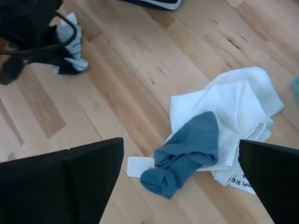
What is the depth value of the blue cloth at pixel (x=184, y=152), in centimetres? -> About 28.1 cm.
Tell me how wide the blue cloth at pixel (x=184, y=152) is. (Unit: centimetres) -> About 6.3 cm.
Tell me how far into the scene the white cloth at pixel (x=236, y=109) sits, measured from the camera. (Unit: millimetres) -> About 299 mm.
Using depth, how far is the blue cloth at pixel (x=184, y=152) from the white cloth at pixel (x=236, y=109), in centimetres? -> About 10.1 cm.
